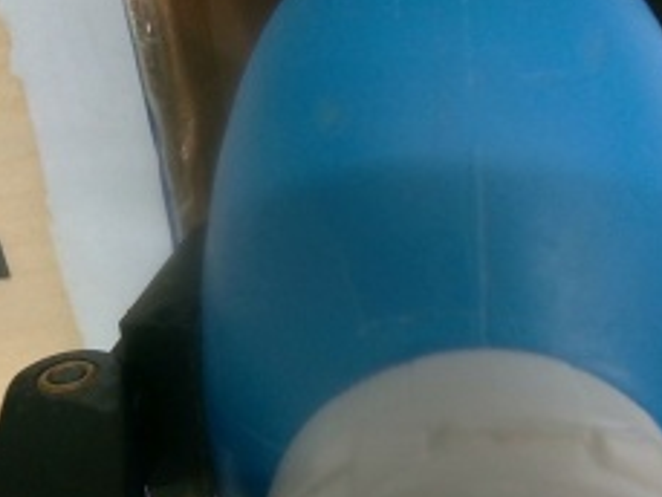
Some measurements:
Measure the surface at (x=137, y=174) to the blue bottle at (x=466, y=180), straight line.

24.7 cm

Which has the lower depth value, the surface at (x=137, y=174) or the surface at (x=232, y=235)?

the surface at (x=232, y=235)

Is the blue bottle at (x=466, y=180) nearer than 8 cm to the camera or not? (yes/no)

yes

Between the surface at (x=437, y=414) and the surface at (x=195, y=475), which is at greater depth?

the surface at (x=195, y=475)

